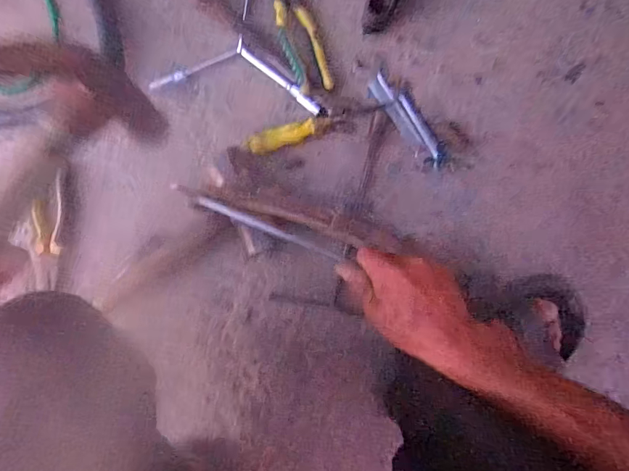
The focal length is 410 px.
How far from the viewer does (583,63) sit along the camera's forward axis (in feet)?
1.789

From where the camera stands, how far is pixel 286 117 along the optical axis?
0.547 m

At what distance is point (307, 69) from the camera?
540 millimetres

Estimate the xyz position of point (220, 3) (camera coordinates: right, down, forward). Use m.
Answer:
(-0.127, -0.313, 0.540)

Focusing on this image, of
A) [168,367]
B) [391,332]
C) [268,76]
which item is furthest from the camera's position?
[168,367]

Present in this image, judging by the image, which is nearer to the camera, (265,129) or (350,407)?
(265,129)

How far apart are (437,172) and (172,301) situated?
416 millimetres

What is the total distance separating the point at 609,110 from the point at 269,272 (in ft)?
1.616

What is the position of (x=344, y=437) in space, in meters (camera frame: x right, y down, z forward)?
(0.043, 0.304, 0.616)

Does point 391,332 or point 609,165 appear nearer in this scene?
point 391,332

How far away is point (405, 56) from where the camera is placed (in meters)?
0.558

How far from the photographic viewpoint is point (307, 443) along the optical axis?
2.073ft

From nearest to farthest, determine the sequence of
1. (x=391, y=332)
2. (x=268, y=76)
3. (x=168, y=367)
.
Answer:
(x=391, y=332)
(x=268, y=76)
(x=168, y=367)

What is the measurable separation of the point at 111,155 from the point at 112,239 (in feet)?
0.398

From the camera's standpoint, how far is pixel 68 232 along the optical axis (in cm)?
57.1

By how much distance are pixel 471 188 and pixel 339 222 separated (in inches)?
7.35

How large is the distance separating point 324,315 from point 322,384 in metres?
0.107

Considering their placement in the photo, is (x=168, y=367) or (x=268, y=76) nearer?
(x=268, y=76)

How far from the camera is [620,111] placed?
0.545 meters

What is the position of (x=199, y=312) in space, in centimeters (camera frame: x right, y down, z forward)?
(-17.3, 11.5, 59.4)

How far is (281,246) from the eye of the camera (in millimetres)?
576

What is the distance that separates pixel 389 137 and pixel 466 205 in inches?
5.49

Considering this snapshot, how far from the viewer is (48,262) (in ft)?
1.870
